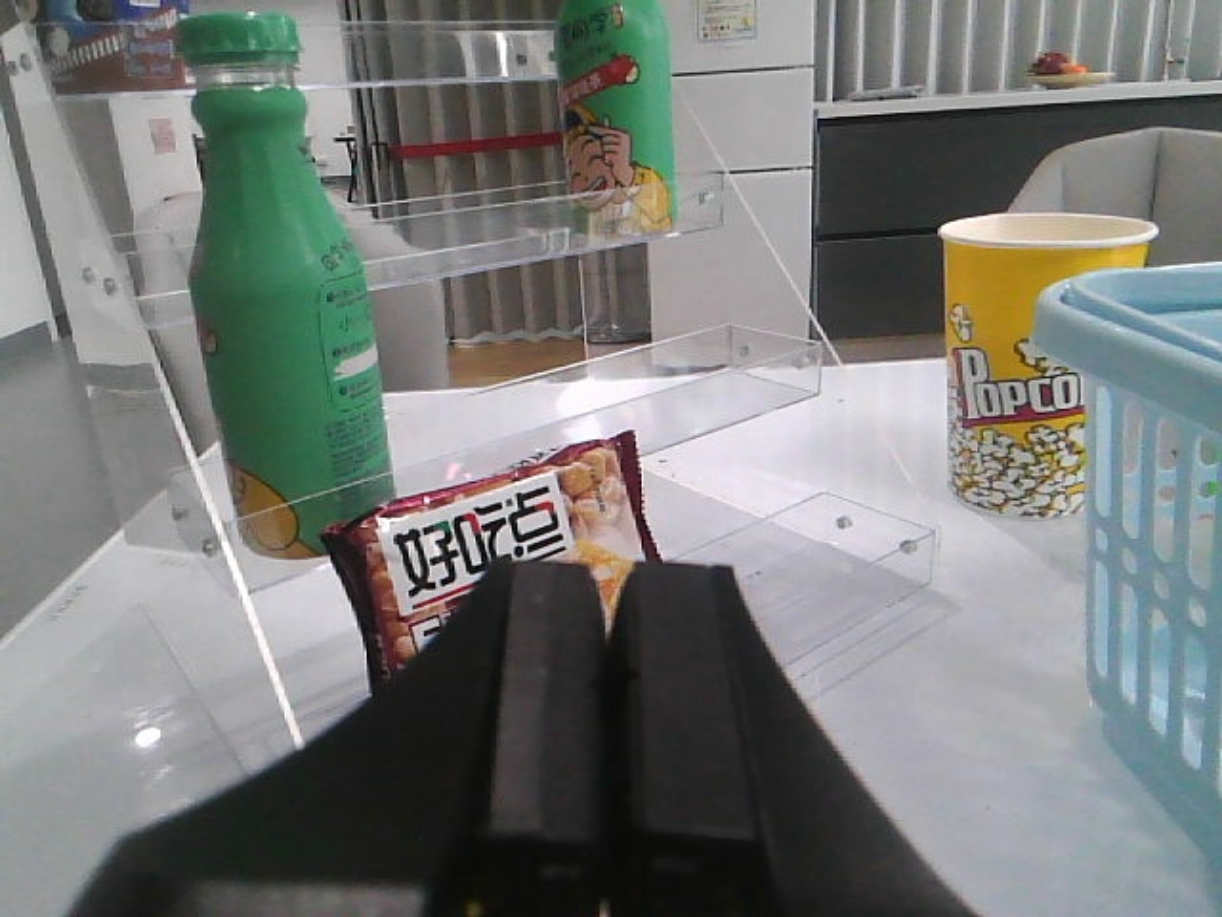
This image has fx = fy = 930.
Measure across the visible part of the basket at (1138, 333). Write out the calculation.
Real span ≈ 20.0 cm
Opposite edges: (1127, 270), (1127, 763)
Span in the image = 763 - 270 = 493 px
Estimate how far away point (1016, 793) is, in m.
0.373
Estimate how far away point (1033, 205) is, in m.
1.583
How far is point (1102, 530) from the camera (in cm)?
37.4
